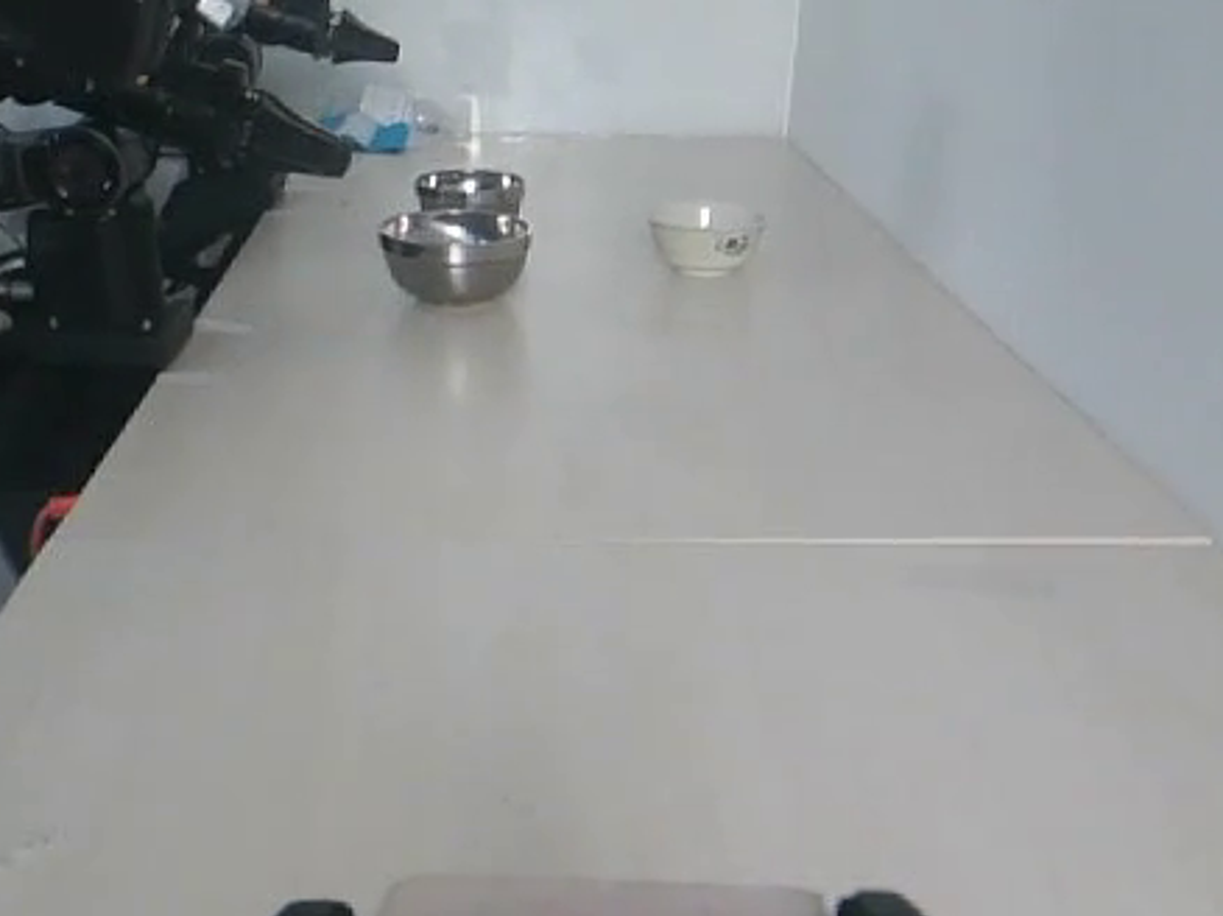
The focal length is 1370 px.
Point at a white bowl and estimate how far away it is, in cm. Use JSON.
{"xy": [702, 238], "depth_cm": 131.0}
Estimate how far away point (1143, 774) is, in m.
0.615
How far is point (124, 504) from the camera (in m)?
0.840
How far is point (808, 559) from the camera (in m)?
0.795
